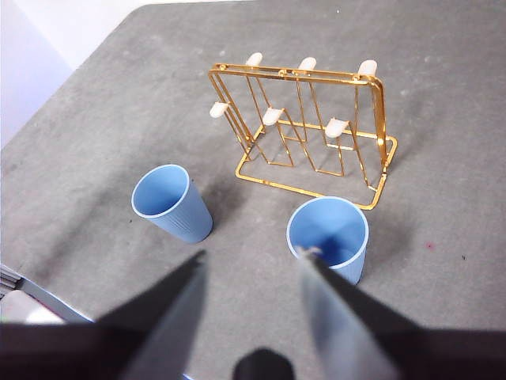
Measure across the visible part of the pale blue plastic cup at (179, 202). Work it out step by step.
Physical span ≈ 11.7 cm
Endpoints: (141, 180), (212, 221)
Apparent span = √((212 - 141)² + (221 - 180)²) = 82 px
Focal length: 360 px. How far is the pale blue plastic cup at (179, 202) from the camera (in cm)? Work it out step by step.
Distance from the camera = focal length · physical span / apparent span = 360 · 11.7 / 82 = 51.4 cm
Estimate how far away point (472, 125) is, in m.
0.499
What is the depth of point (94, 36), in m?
1.247
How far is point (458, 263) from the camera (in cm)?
40.8
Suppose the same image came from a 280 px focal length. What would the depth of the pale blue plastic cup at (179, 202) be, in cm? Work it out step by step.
Distance from the camera = focal length · physical span / apparent span = 280 · 11.7 / 82 = 40.0 cm
